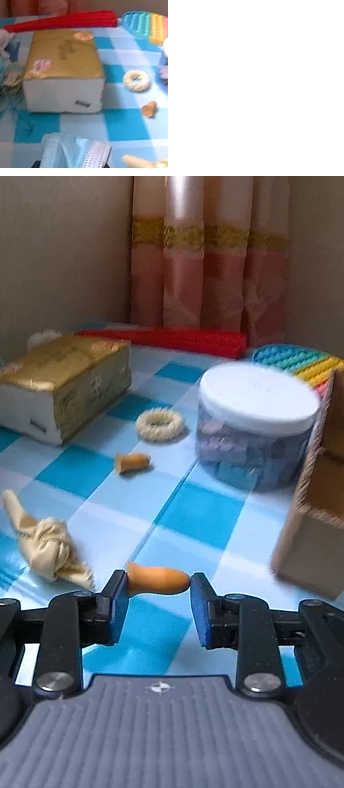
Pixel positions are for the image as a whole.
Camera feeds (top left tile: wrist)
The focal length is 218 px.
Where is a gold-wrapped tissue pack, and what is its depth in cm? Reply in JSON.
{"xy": [63, 65], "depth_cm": 25.6}
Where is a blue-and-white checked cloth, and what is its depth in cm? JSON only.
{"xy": [132, 120], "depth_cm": 28.1}
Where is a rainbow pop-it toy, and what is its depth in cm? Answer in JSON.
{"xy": [155, 25], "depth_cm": 50.9}
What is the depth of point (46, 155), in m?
0.14
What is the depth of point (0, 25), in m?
0.49
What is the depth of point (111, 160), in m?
0.24
